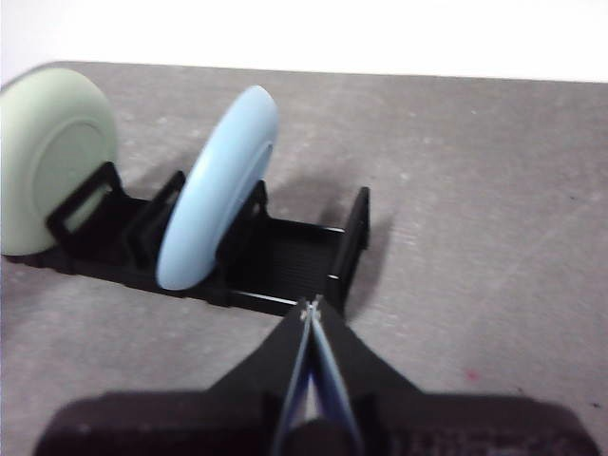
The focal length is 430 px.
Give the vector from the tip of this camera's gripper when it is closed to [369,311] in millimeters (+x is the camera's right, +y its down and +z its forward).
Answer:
(54, 54, 271)

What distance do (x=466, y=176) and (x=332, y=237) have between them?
0.197m

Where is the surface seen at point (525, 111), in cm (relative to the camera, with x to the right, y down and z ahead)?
(30.8, -16.6, 61.9)

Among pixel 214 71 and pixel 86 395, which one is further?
pixel 214 71

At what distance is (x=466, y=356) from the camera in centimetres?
36.2

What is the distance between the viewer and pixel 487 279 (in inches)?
16.40

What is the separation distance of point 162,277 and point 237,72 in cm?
57.5

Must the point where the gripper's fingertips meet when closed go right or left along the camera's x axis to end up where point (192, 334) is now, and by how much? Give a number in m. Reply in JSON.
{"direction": "left", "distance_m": 0.112}

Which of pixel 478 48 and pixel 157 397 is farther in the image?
pixel 478 48

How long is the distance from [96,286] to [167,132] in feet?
0.991

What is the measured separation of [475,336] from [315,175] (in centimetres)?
28.5

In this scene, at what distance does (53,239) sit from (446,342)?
0.402 m

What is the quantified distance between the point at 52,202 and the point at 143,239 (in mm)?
116

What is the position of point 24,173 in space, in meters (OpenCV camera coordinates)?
(-0.254, -0.047, 0.381)

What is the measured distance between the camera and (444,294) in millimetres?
410

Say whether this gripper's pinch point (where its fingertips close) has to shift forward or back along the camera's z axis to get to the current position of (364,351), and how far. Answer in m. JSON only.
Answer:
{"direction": "back", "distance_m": 0.039}

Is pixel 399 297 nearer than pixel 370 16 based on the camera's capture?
Yes

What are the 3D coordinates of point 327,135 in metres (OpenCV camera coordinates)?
(0.023, -0.134, 0.627)

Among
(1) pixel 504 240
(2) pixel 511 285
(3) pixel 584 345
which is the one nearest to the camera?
(3) pixel 584 345

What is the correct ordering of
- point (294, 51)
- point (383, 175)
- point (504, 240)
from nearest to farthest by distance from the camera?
point (504, 240), point (383, 175), point (294, 51)

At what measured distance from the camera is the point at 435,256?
17.50 inches

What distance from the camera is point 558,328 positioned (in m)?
0.372

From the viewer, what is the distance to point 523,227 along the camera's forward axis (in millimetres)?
460

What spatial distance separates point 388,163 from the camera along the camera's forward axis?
1.850 feet

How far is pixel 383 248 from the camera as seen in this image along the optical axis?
1.509ft

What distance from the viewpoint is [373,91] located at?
706 mm

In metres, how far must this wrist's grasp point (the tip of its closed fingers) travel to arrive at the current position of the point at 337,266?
0.213
